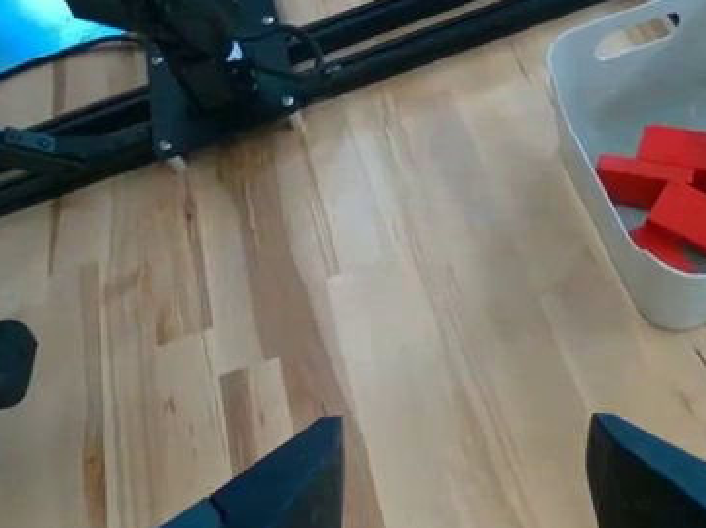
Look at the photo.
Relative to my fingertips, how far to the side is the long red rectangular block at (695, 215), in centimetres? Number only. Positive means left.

-15.9

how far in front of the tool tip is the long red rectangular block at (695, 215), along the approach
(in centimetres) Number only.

28.8

